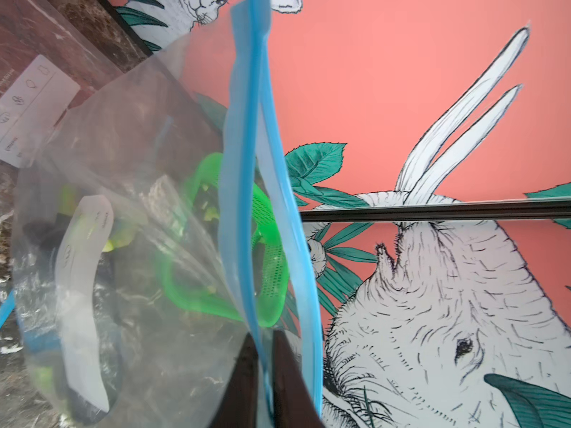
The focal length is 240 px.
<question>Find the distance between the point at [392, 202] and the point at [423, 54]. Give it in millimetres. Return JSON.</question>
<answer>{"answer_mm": 445}</answer>
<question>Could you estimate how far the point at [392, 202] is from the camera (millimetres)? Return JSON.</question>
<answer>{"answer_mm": 785}</answer>
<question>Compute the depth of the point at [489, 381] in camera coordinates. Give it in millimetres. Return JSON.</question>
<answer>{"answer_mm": 556}</answer>
